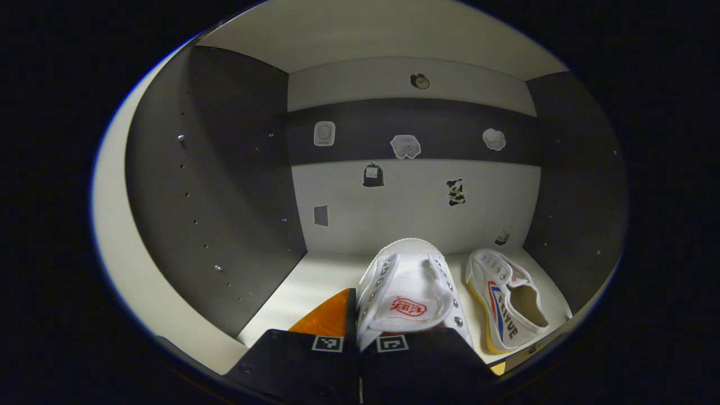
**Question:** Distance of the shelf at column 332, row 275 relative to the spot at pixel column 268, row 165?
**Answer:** 23.6 centimeters

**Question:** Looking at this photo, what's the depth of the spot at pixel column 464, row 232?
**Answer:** 30.0 centimeters

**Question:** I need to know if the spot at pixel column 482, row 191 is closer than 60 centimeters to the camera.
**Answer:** yep

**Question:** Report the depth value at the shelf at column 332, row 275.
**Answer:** 29.3 centimeters

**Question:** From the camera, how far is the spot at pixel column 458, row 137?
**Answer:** 24.3 centimeters

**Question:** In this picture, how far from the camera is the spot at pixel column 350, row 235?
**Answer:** 33.7 centimeters

